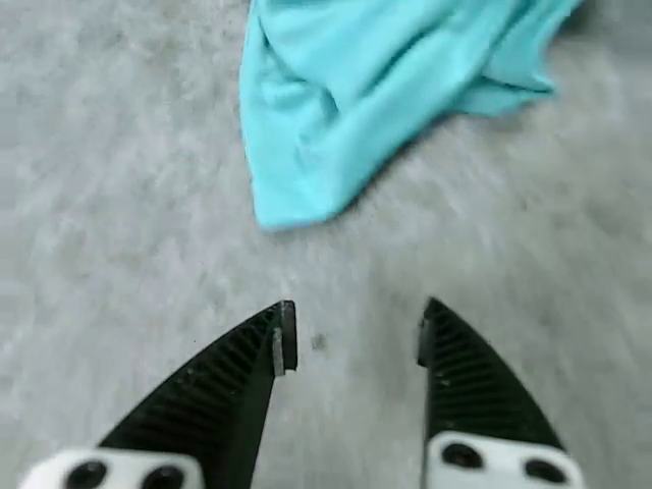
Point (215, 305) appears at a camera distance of 16.5 centimetres.
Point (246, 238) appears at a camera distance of 16.1 centimetres.
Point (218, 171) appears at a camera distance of 15.8 centimetres.
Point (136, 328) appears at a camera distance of 16.7 centimetres.
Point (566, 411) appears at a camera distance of 16.6 centimetres.
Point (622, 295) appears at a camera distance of 16.0 centimetres.
